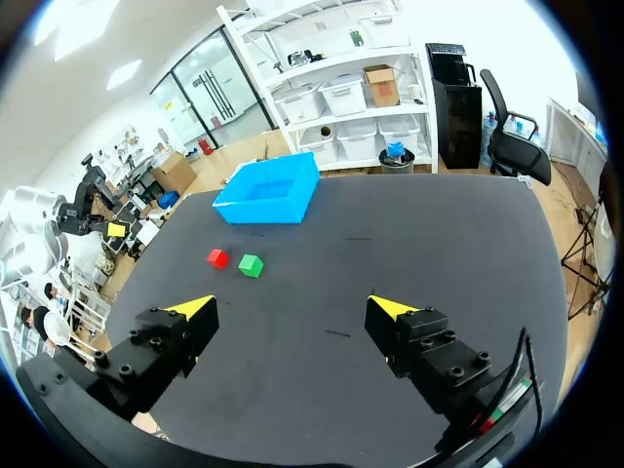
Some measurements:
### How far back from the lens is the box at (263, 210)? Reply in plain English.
Roughly 41.9 centimeters.

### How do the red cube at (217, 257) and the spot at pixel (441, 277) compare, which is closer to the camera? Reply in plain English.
The spot at pixel (441, 277) sits closer.

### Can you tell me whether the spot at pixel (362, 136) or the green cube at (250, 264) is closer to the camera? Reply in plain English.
Pretty sure it's the green cube at (250, 264).

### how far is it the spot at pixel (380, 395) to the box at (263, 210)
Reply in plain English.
38.2 centimeters

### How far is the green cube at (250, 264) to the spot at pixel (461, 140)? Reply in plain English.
It comes to 165.1 centimeters.

